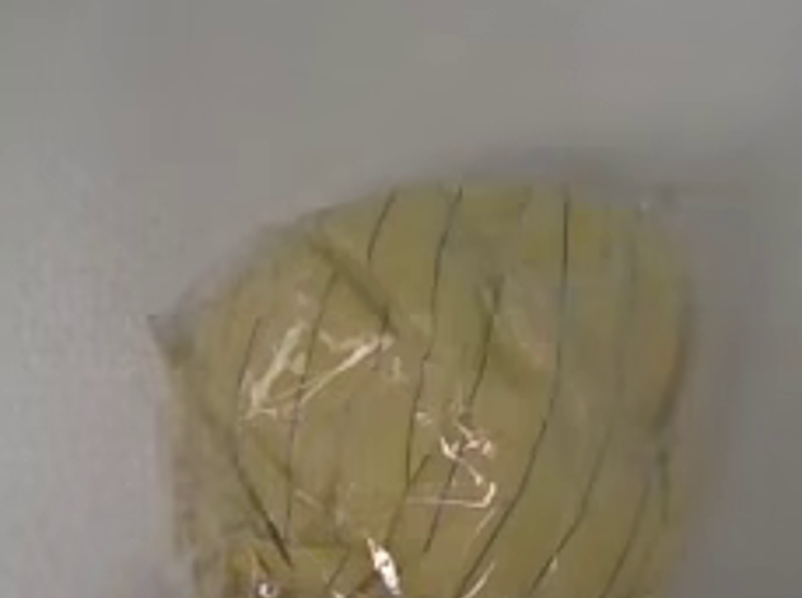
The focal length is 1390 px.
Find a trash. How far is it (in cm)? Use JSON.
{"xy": [439, 459], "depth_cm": 13.8}
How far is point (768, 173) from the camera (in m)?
0.195
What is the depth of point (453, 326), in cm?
14.2
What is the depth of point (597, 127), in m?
0.194
